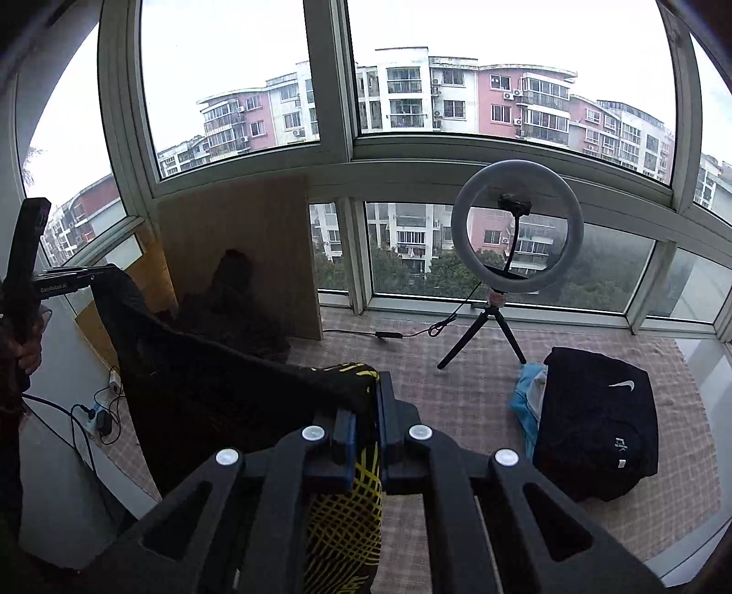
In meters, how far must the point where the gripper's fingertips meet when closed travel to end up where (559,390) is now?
0.449

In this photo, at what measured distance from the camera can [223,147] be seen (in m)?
0.563

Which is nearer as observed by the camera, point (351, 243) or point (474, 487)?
point (474, 487)

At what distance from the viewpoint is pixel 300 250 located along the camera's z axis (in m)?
0.606

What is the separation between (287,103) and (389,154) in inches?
9.88

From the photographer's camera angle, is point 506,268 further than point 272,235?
No

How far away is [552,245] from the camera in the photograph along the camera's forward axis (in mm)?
573

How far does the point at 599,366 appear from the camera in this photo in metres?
0.395

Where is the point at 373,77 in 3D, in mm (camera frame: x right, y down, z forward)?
(14, -474, 450)

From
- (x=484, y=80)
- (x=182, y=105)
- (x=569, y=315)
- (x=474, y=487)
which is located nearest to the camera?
(x=474, y=487)

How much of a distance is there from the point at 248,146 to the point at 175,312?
580 millimetres

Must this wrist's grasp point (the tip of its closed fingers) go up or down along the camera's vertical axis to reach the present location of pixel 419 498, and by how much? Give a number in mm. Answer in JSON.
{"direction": "down", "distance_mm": 288}

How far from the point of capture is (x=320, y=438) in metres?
0.076

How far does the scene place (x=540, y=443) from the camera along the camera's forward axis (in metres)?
0.363

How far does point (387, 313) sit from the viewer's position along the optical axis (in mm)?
761

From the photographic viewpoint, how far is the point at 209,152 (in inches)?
22.74

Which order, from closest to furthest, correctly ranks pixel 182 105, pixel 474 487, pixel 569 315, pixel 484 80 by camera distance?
pixel 474 487 < pixel 484 80 < pixel 182 105 < pixel 569 315

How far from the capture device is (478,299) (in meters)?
0.735

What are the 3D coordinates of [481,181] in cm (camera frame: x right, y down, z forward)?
(18.6, -20.0, 40.1)

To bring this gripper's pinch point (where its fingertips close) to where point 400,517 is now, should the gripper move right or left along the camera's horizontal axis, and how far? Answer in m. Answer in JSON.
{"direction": "right", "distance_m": 0.054}

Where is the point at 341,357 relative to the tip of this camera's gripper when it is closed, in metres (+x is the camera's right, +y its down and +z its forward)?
(-0.060, 0.091, 0.521)

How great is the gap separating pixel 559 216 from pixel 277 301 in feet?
2.272

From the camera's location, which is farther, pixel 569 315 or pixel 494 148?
pixel 569 315

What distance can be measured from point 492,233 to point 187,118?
0.847 metres

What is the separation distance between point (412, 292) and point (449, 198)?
0.313 meters

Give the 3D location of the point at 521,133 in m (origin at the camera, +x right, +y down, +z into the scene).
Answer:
(0.327, -0.360, 0.448)

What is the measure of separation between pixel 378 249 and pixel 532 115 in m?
0.510
